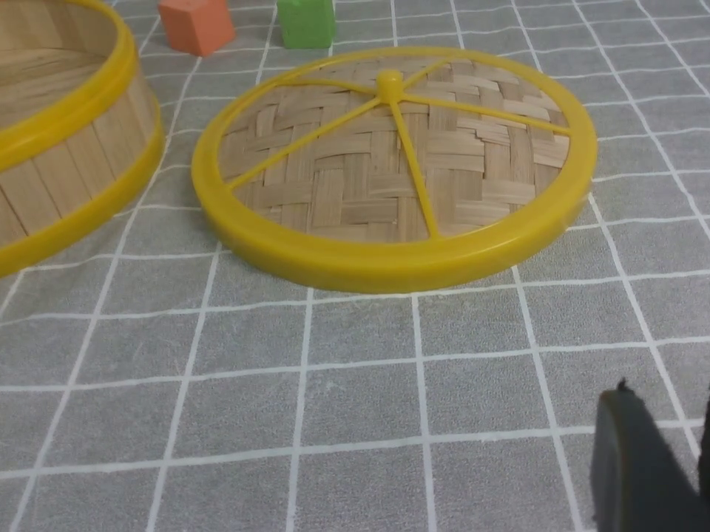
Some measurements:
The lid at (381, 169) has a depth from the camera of 34 cm.
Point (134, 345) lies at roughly 31 cm from the camera.
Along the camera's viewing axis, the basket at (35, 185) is 34 cm out.
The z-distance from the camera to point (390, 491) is 24 cm.
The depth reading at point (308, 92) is 40 cm.
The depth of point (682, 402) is 25 cm.
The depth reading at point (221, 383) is 29 cm.
